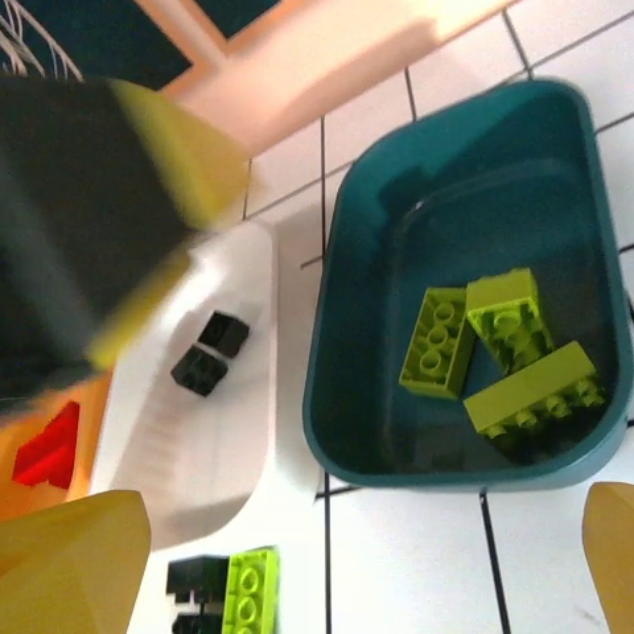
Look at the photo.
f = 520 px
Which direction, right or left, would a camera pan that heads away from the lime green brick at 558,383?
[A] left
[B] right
[A] left
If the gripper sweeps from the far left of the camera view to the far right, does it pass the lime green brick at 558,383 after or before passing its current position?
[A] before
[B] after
[B] after
